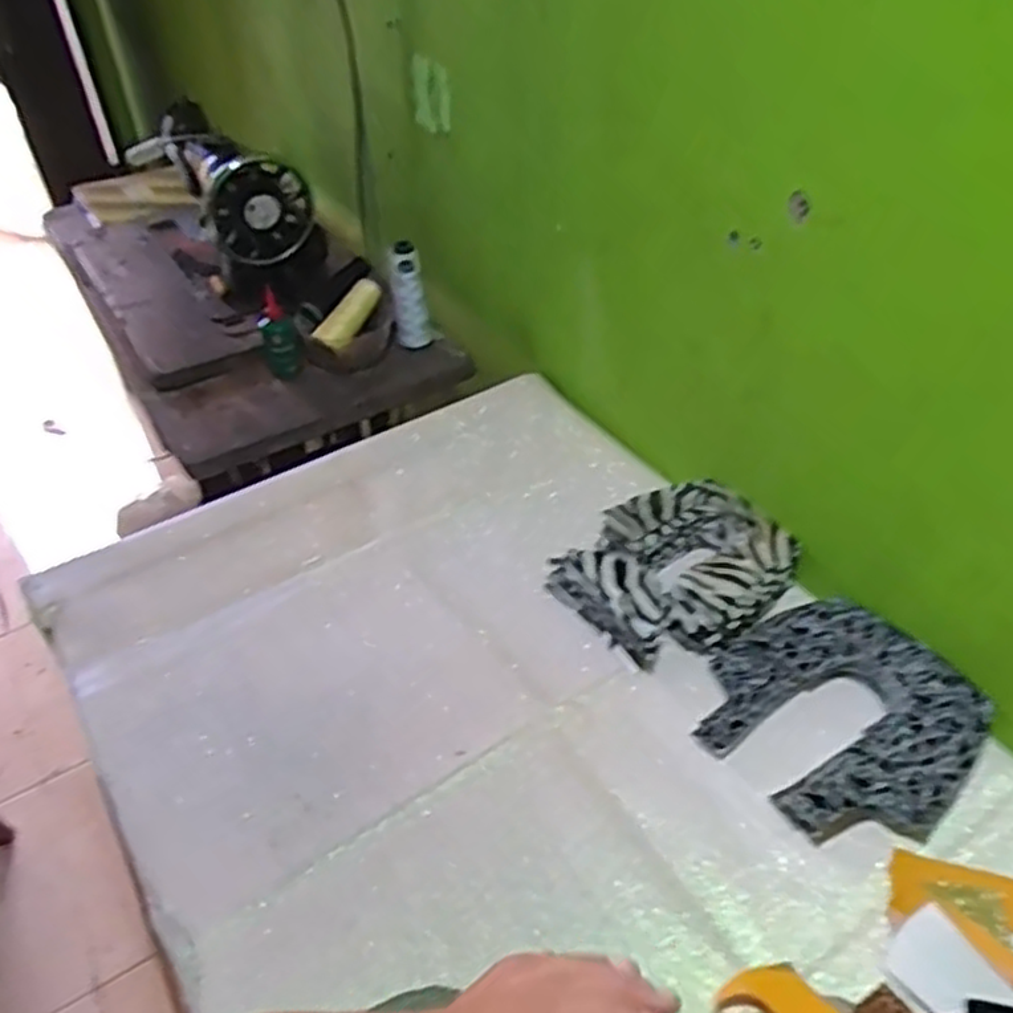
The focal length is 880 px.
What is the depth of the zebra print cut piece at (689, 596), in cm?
80.6
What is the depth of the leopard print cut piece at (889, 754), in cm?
68.6
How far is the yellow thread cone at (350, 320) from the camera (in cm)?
111.7
